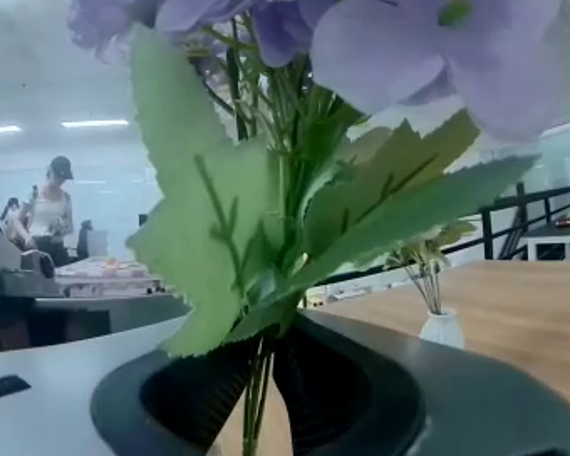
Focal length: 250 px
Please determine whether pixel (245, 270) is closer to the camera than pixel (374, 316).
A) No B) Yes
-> B)
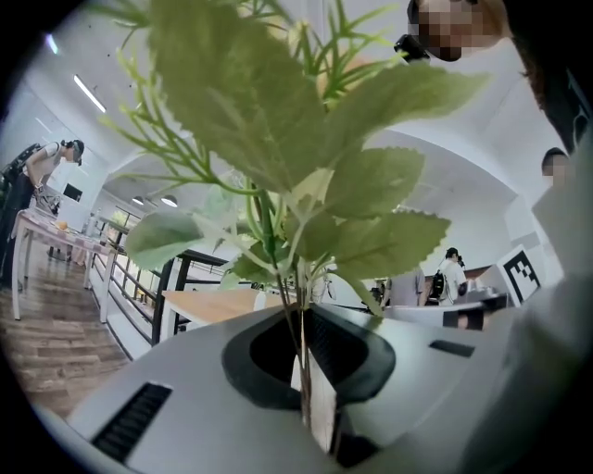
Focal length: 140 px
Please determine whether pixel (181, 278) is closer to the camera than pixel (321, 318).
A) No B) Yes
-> A)
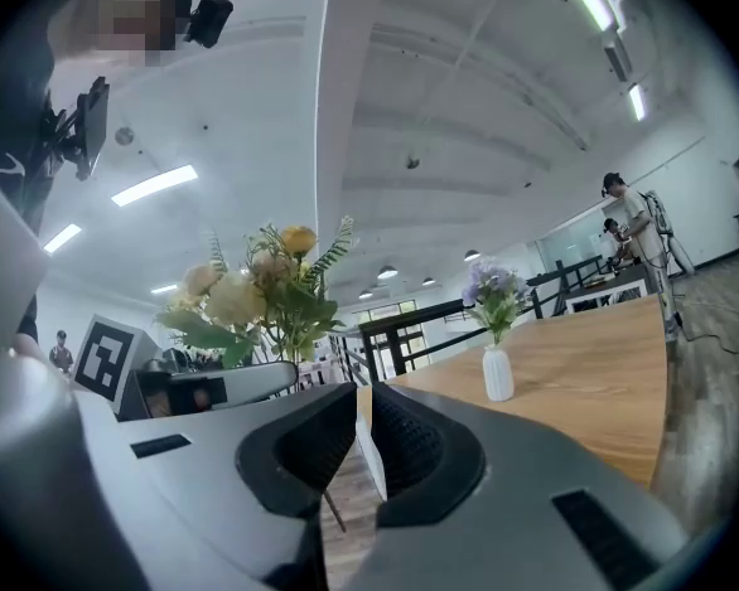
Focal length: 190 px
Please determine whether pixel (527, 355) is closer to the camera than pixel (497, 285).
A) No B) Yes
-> A)
